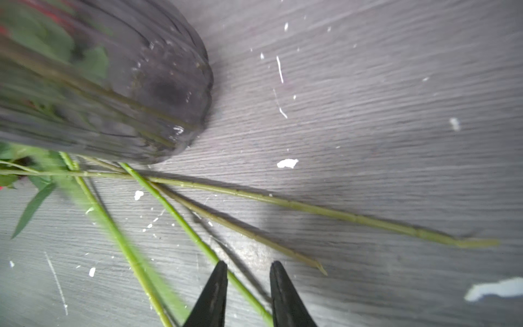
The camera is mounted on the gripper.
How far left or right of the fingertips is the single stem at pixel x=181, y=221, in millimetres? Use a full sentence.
Centering the tool tip on the single stem at pixel x=181, y=221 calls for a sideways translation of 53 millimeters left.
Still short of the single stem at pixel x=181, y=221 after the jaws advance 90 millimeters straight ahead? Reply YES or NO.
NO
